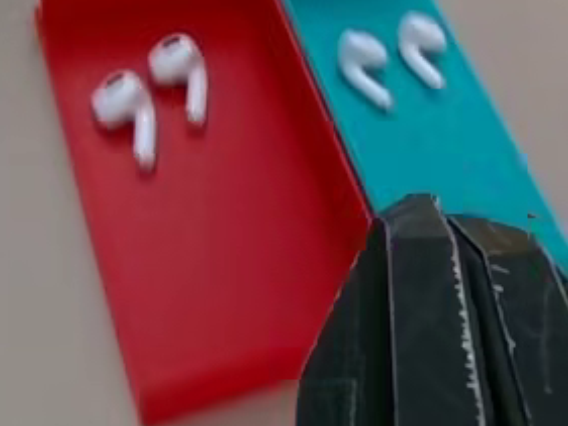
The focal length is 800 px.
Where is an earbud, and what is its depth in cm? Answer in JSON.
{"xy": [122, 99], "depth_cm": 25.6}
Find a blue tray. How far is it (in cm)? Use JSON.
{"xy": [482, 166], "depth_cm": 28.4}
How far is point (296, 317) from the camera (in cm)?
23.7
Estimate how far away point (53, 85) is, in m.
0.26
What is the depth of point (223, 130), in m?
0.27
